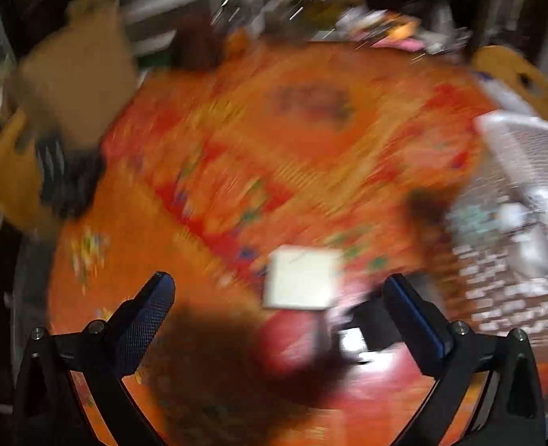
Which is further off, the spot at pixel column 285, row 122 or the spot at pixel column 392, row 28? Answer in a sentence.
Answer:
Of the spot at pixel column 285, row 122 and the spot at pixel column 392, row 28, the one farther from the camera is the spot at pixel column 392, row 28.
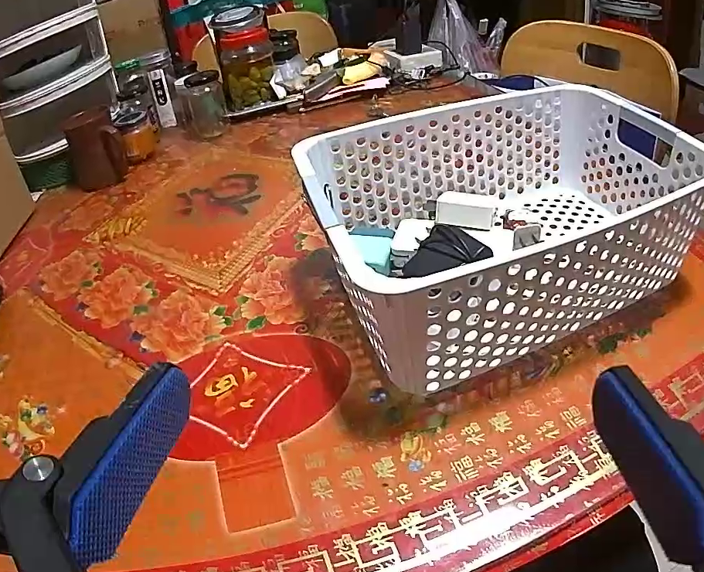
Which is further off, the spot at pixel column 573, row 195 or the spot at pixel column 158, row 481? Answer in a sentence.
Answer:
Of the spot at pixel column 573, row 195 and the spot at pixel column 158, row 481, the one farther from the camera is the spot at pixel column 573, row 195.
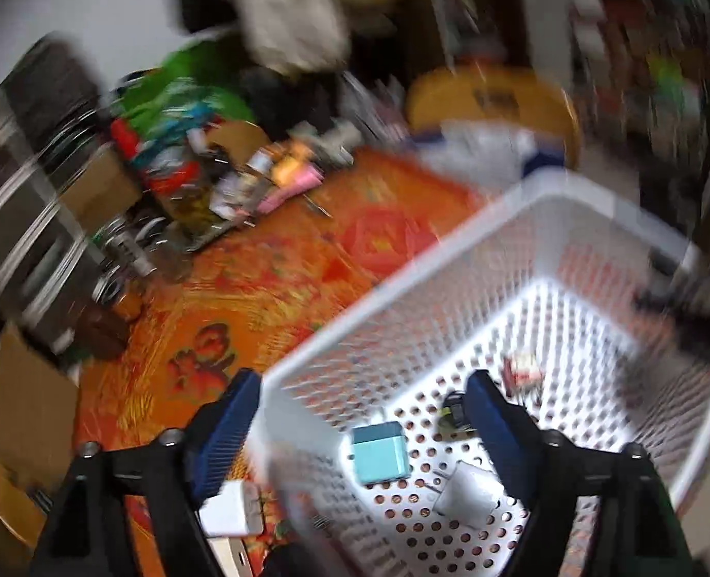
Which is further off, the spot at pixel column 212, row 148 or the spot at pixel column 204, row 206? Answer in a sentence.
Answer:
Of the spot at pixel column 212, row 148 and the spot at pixel column 204, row 206, the one farther from the camera is the spot at pixel column 212, row 148.
